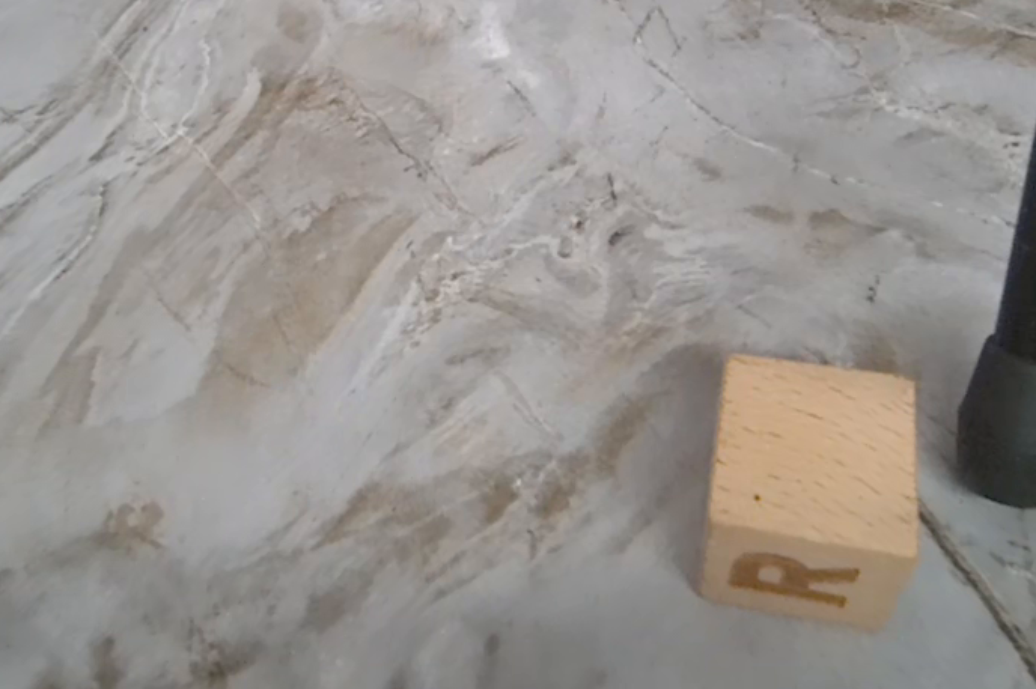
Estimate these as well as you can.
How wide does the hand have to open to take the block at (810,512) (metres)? 0.030
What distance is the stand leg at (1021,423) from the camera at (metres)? 0.162
